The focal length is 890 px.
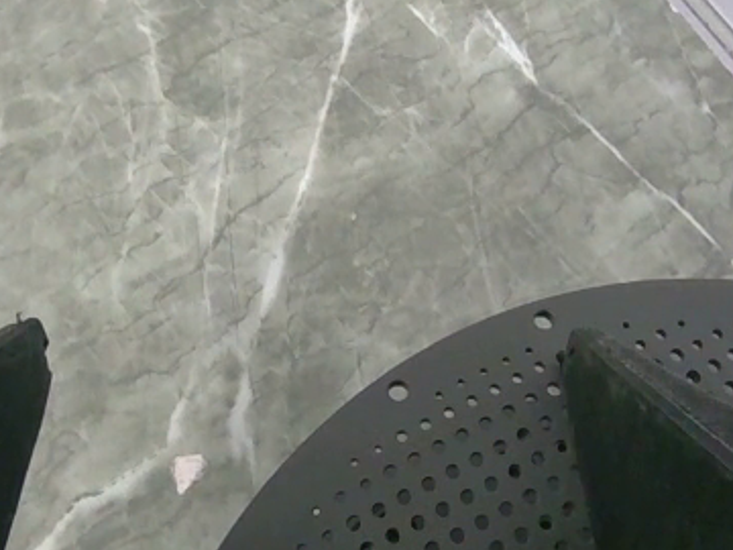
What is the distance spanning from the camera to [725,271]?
24.2 centimetres

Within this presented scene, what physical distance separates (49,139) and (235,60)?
61 mm

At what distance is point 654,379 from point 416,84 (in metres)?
0.168

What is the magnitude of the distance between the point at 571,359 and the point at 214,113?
151 mm

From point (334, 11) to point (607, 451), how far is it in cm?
19.4

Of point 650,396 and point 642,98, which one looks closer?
point 650,396

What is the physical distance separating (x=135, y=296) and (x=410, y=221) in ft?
0.254

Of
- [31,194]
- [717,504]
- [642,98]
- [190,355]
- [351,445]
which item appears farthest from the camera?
[642,98]

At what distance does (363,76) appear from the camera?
0.884 feet

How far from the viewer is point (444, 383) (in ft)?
0.503

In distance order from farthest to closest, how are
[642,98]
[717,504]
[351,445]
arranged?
[642,98] > [351,445] > [717,504]

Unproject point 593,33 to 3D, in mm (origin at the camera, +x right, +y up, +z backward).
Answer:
(72, 77, -280)

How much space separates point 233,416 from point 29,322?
8.1 cm

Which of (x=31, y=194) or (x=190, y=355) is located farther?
(x=31, y=194)

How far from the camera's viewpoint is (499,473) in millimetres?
145

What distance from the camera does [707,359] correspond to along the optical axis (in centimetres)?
15.6

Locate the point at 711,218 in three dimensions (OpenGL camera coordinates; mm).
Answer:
(96, 16, -250)

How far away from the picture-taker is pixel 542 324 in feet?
0.530

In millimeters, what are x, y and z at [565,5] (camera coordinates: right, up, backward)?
(64, 88, -285)

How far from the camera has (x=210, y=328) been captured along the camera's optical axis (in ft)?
0.751

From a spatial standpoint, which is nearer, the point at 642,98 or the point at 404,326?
the point at 404,326

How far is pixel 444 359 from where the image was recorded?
0.156m

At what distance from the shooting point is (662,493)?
4.18 inches
